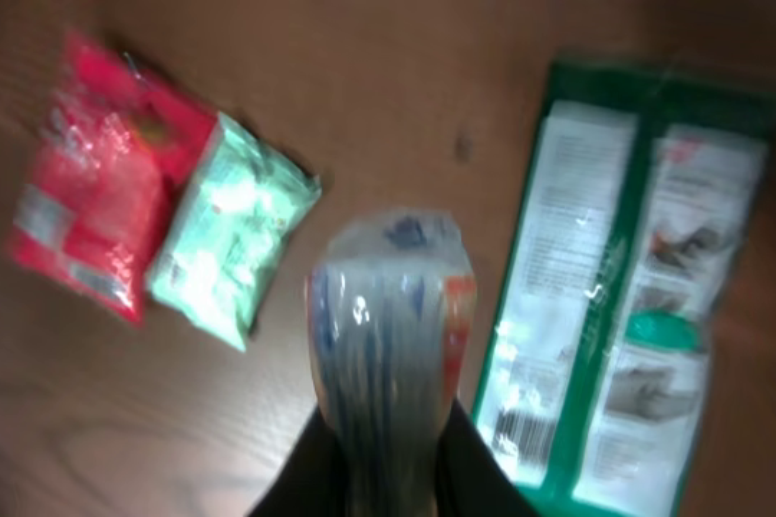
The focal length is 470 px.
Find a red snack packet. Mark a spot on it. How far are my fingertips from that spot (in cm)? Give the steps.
Where the fingertips would meet: at (375, 427), depth ≈ 9.5 cm
Red snack packet: at (127, 135), depth ≈ 30.5 cm
Ahead = object depth − fingertip depth = 30.5 − 9.5 = 21.0 cm
Right of the fingertips ≈ -16.4 cm
Down from the fingertips ≈ -11.4 cm
Straight-line distance = √(ahead² + right² + down²) = √(21.0² + (-16.4)² + (-11.4)²) = 29.0 cm
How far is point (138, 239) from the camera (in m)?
0.310
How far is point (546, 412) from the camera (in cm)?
30.3
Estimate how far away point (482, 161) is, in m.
0.314
